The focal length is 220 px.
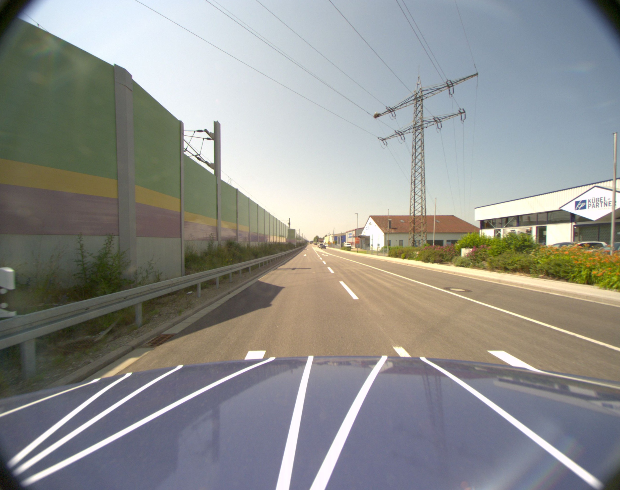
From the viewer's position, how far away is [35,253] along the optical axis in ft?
15.5

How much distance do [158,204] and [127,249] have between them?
1919 mm

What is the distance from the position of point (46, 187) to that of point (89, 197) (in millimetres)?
696

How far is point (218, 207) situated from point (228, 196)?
6.87 ft

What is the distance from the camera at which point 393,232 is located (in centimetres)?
4487

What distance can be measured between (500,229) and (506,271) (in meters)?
27.4

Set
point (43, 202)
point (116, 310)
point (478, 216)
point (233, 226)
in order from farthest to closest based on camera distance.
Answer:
1. point (478, 216)
2. point (233, 226)
3. point (43, 202)
4. point (116, 310)

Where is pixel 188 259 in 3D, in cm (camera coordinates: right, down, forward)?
(-574, 57, 1018)

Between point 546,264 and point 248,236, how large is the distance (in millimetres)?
21057

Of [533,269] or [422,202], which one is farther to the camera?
[422,202]

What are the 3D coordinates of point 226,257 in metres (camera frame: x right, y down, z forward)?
(-5.52, 0.66, 14.26)

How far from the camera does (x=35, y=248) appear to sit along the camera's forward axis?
4.73m

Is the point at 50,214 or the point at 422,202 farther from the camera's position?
the point at 422,202

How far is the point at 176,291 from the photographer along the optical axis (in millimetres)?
5406

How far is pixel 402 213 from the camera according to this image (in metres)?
54.9

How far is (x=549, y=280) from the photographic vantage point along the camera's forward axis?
9.32 meters

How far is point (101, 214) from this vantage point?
563cm

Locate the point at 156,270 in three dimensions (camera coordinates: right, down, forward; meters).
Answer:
(-5.12, 0.75, 7.19)

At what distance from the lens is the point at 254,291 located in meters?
8.31

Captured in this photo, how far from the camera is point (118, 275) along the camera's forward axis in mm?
5424

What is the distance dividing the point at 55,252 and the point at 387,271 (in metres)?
13.4

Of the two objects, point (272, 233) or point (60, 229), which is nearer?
point (60, 229)

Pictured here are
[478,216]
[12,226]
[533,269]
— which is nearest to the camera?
[12,226]
